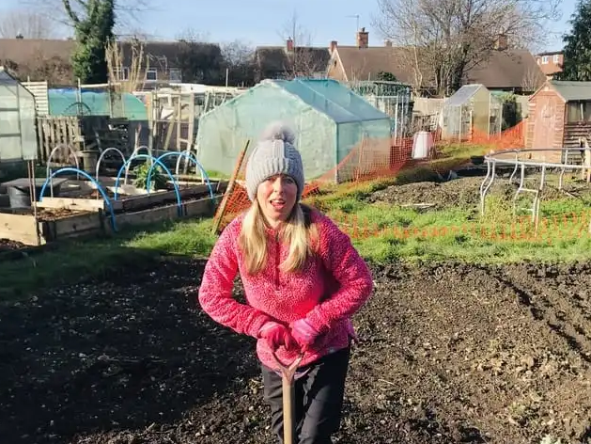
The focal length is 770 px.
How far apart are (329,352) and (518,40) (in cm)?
4007

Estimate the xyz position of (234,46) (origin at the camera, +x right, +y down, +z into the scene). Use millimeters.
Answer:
(-4530, -12948, 57638)

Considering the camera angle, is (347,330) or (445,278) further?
(445,278)

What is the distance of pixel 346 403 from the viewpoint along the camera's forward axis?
4.81 m

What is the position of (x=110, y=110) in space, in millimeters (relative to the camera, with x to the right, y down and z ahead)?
(-6201, -3714, 25898)

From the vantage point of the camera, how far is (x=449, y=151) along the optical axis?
26.9m

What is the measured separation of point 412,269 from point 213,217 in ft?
14.2

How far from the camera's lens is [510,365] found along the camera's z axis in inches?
218

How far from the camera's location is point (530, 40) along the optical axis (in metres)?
40.2

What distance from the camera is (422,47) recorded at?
132ft

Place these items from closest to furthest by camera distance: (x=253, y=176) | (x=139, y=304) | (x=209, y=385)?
(x=253, y=176)
(x=209, y=385)
(x=139, y=304)

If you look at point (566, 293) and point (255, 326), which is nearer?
point (255, 326)

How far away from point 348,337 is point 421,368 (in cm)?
260

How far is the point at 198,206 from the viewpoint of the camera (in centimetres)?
1268

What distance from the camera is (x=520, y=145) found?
1078 inches

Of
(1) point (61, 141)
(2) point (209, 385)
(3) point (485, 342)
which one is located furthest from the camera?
(1) point (61, 141)

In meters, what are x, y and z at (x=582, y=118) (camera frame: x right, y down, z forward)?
(9.14, -3.27, 24.68)

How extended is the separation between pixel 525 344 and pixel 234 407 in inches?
101

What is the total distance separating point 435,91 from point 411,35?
3.17 m

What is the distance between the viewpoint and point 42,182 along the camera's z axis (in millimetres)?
13539

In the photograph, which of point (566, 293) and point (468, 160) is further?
point (468, 160)

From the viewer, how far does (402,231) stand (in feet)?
37.4

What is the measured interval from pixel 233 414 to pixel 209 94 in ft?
68.1
